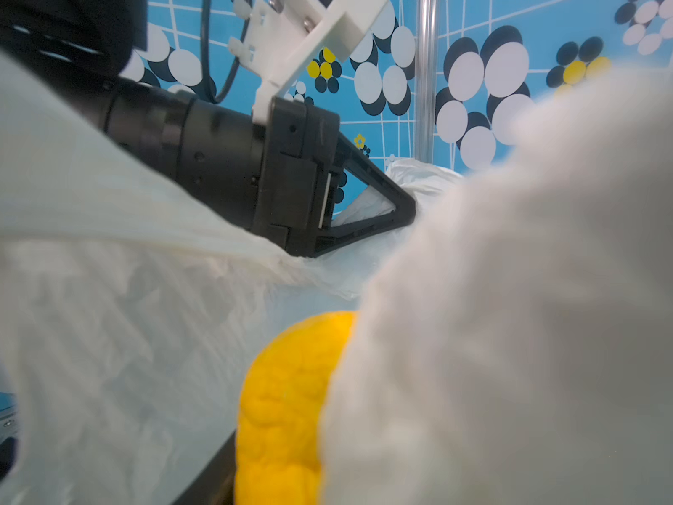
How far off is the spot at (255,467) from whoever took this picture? The distance from the camera to the spot at (255,467) is 0.061 m.
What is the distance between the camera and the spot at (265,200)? The distance from the camera to the spot at (265,200) is 0.120 m.
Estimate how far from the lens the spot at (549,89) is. Measured from the camera, the spot at (549,89) is 0.481 m away.
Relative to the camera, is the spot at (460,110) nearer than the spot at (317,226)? No.
